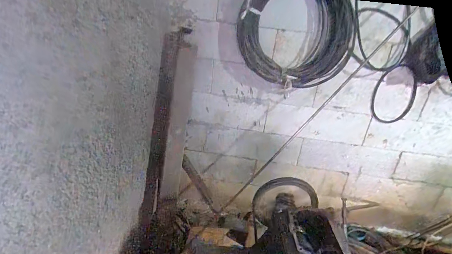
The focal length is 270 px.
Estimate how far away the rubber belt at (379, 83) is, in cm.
143.8
